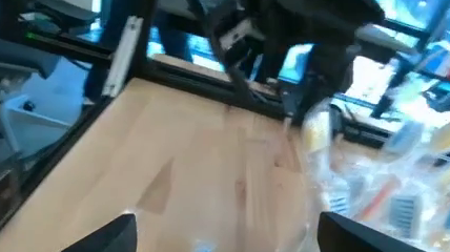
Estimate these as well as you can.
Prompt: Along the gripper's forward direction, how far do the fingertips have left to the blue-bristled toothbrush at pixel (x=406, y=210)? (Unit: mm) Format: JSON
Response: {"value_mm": 77}

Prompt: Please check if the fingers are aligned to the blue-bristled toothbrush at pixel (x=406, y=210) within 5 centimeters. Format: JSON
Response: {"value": false}

